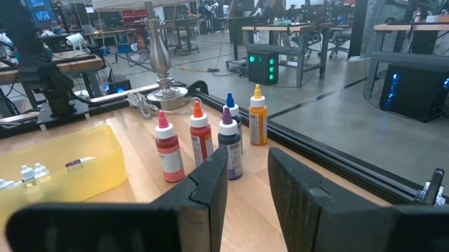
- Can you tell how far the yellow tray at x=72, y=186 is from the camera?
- 33.0 centimetres
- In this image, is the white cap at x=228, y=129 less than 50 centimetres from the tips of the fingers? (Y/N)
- Y
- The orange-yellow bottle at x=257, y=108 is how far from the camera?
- 42.7 centimetres
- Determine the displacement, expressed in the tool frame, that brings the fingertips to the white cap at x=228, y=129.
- Left by 0.3 centimetres; down by 6.5 centimetres; forward by 21.3 centimetres
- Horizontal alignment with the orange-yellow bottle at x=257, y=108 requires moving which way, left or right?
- Right
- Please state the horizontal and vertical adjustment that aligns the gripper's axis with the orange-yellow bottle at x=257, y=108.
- Right by 5.4 centimetres; down by 6.3 centimetres
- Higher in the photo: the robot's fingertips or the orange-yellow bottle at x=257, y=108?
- The orange-yellow bottle at x=257, y=108
